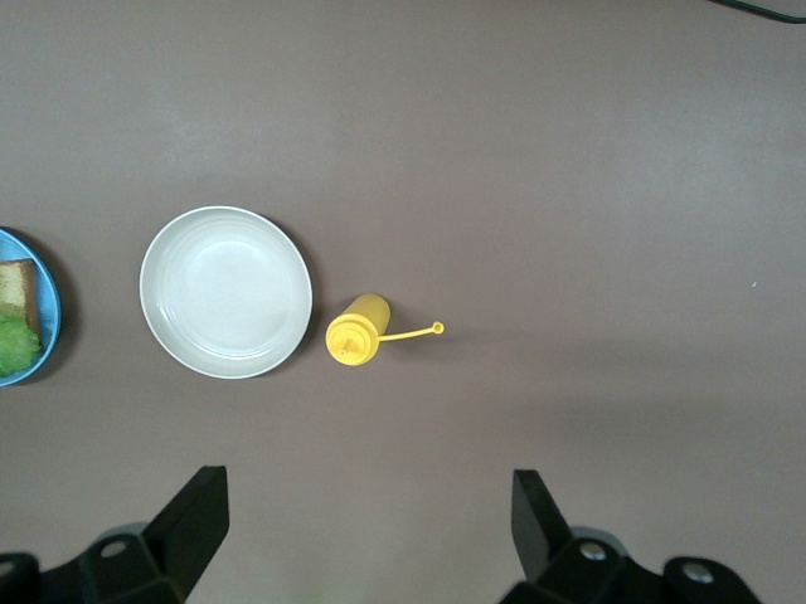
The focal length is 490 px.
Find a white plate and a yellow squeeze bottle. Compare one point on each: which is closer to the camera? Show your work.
White plate: at (224, 282), depth ≈ 56.8 cm
Yellow squeeze bottle: at (354, 339), depth ≈ 42.2 cm
Depths: 42.2 < 56.8
Closer: yellow squeeze bottle
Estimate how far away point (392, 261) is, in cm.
56.0
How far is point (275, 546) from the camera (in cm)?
63.0
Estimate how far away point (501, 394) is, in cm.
58.2
